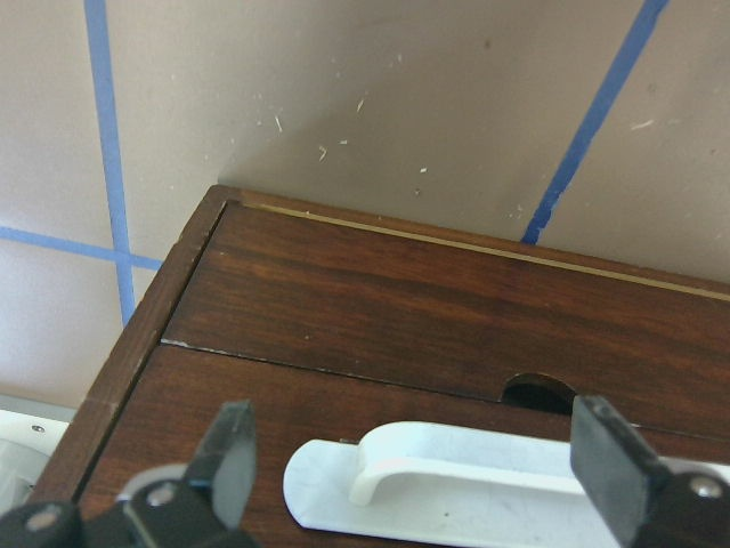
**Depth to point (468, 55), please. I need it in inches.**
Approx. 9.6 inches

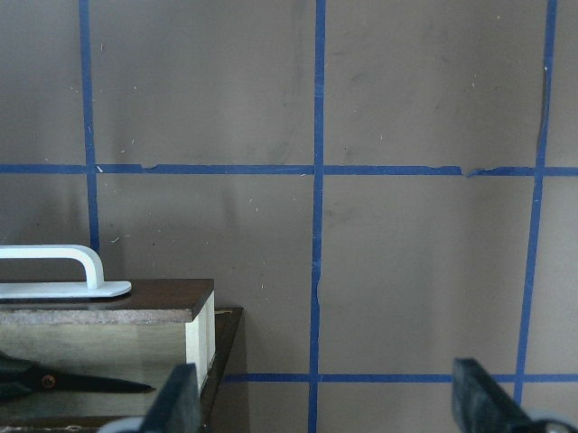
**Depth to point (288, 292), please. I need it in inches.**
Approx. 18.4 inches

